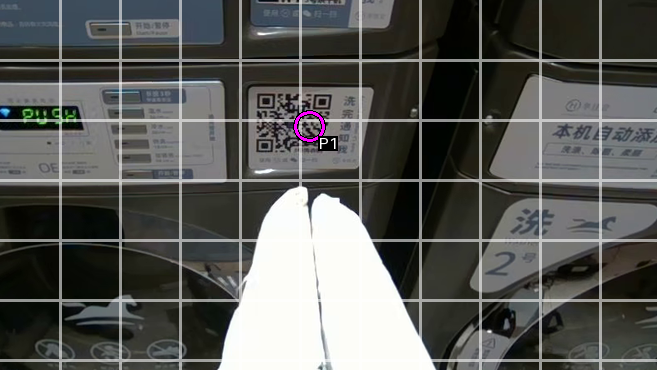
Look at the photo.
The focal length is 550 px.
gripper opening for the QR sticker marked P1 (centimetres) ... 10.2
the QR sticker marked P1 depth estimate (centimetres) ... 46.6
